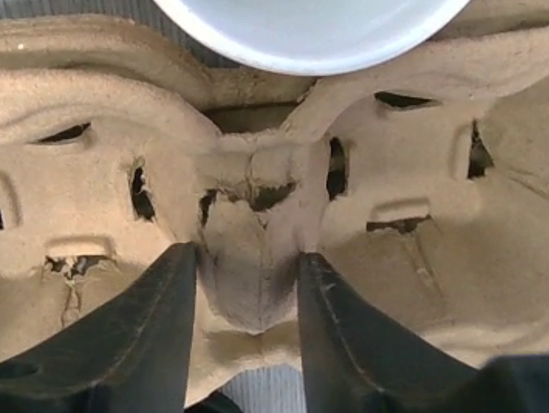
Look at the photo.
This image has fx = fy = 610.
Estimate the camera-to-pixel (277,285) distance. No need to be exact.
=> roughly 144 mm
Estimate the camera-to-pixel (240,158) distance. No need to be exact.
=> roughly 134 mm
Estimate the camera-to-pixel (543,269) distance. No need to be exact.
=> roughly 177 mm
